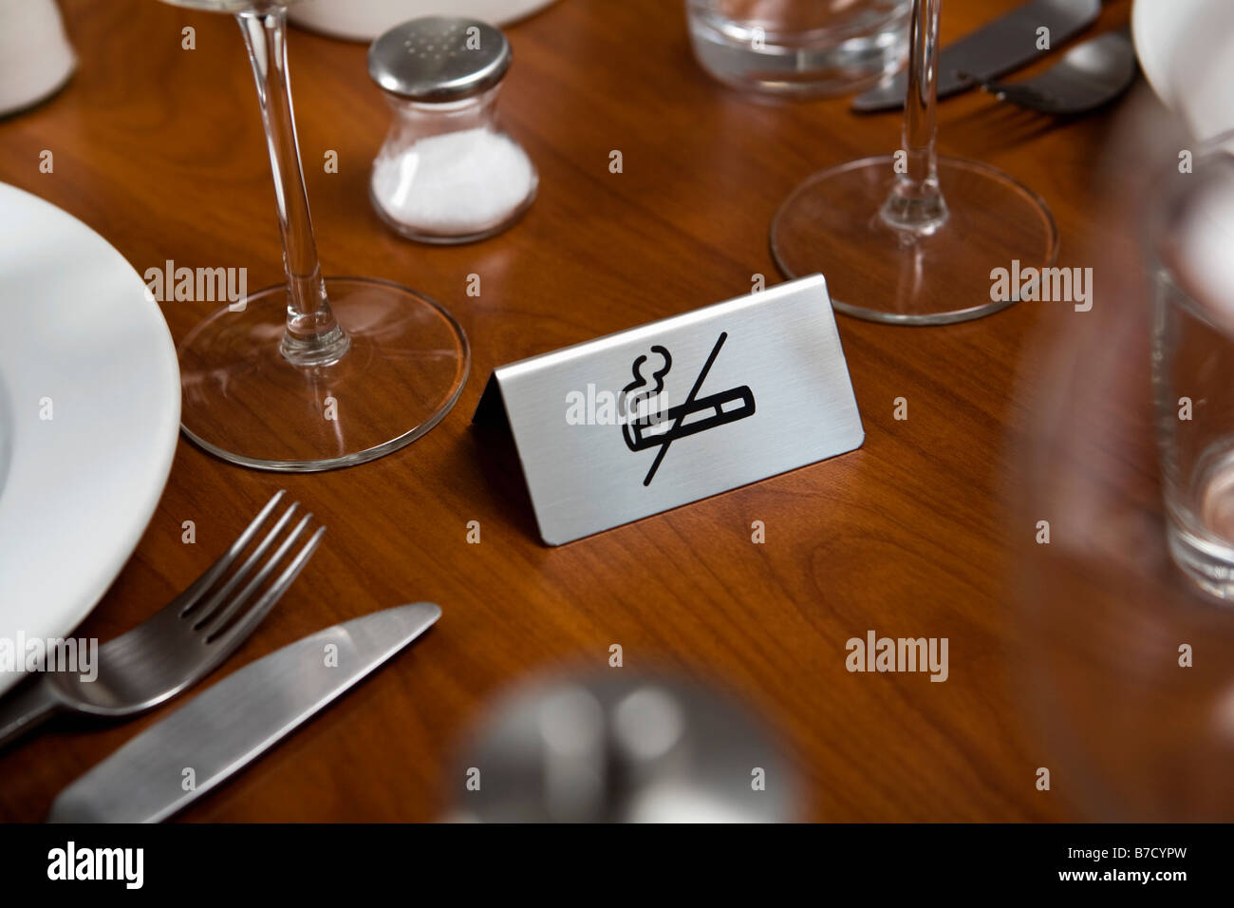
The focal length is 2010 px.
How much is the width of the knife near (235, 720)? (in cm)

1.7 centimeters

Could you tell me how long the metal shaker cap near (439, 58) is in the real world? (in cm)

3.9 centimeters

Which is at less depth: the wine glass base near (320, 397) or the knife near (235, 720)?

the knife

